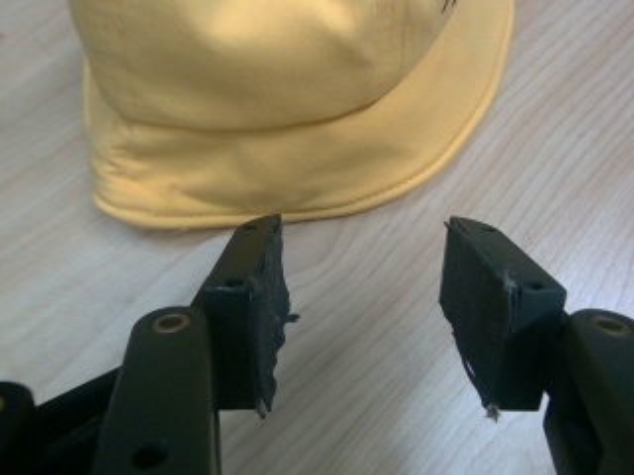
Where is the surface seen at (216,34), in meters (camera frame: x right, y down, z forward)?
(-0.025, -0.051, 0.107)

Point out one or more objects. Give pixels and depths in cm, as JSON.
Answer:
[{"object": "hat", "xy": [292, 109], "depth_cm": 12.9}]

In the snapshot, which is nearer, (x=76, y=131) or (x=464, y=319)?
(x=464, y=319)

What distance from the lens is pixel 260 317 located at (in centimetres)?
8.1

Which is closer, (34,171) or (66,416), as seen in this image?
(66,416)

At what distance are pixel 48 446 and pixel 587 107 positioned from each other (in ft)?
0.695

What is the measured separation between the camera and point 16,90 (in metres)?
0.193

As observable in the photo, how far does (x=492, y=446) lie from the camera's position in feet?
0.455

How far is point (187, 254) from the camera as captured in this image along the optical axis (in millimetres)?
165

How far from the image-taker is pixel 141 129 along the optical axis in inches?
5.32

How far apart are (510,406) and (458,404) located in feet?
0.230

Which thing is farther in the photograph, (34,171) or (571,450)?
(34,171)

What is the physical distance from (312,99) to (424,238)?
6.9 cm

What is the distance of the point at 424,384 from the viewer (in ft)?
0.479

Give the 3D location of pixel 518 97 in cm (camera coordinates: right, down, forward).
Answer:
(8.7, -6.0, 18.3)

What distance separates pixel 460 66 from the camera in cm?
16.7

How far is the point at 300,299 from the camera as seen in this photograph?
0.516 ft

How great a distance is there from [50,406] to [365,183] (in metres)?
0.119
